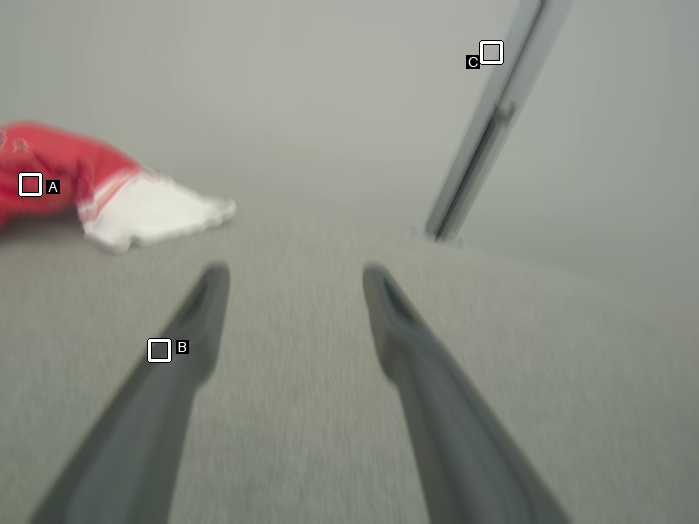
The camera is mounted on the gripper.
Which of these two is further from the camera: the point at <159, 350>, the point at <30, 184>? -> The point at <30, 184>
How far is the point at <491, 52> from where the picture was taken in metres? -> Around 0.584 m
